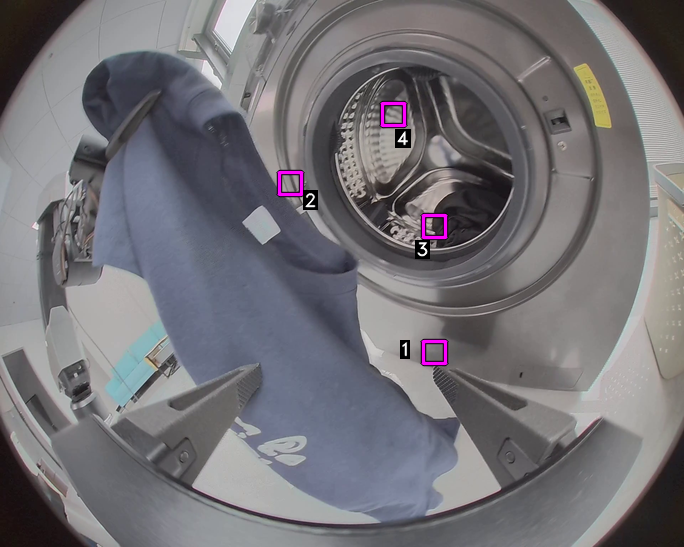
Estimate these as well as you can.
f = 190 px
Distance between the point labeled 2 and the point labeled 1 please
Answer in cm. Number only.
49.8
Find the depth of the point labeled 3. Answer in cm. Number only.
35.6
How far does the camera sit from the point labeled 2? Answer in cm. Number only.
34.8
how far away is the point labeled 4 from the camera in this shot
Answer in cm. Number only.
37.5
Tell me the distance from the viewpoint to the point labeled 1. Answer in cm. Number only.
39.9
